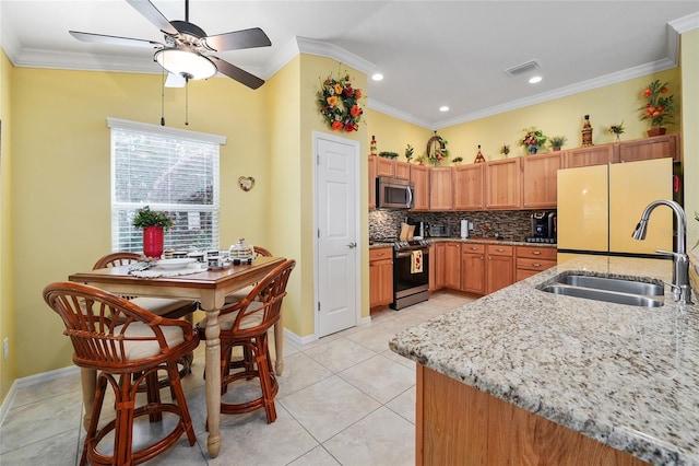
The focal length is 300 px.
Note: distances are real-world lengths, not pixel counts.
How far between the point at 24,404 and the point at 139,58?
288cm

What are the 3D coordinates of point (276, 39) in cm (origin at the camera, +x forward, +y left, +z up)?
(289, 70, 186)

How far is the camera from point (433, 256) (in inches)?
184

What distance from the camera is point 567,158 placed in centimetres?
389

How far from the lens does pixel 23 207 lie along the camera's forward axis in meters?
2.34

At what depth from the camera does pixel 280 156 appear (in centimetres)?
331

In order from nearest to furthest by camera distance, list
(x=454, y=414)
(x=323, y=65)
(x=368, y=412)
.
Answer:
(x=454, y=414) → (x=368, y=412) → (x=323, y=65)

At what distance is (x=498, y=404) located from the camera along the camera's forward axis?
0.67 m

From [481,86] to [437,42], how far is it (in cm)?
136

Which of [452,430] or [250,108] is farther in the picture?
[250,108]

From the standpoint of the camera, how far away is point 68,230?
2512 millimetres

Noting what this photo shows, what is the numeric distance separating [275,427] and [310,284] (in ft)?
4.62

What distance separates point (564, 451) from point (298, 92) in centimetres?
315

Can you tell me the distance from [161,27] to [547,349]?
90.6 inches

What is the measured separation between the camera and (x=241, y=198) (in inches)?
133

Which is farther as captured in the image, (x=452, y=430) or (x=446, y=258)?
(x=446, y=258)

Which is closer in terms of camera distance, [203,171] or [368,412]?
[368,412]

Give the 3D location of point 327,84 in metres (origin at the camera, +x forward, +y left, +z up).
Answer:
(3.12, 0.23, 1.54)

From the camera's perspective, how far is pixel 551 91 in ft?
13.7

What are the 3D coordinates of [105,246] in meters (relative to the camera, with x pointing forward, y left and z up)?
(2.66, 2.17, -0.12)

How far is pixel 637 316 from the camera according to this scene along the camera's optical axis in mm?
1001

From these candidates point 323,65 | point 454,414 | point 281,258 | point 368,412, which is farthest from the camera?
point 323,65

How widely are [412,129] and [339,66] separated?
2316mm
